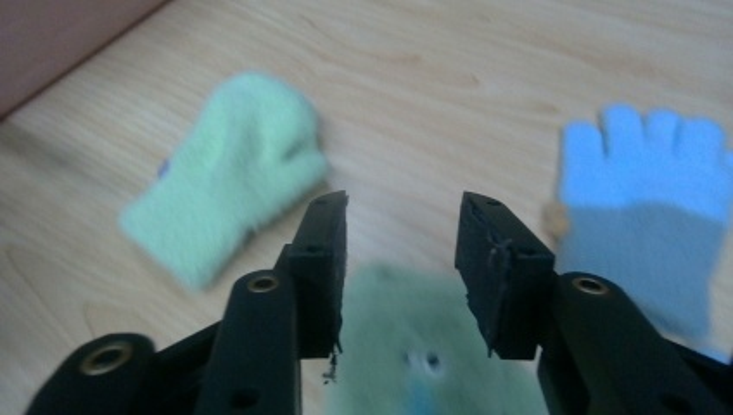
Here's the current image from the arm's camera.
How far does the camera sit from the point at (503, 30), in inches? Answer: 10.3 inches.
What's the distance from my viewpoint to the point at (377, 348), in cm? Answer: 15.9 centimetres.
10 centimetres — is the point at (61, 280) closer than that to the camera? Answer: No.
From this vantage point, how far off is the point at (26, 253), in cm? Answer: 18.6 centimetres.
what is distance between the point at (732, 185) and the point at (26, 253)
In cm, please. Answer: 34.8 centimetres.
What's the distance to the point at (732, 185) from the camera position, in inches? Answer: 7.1 inches.
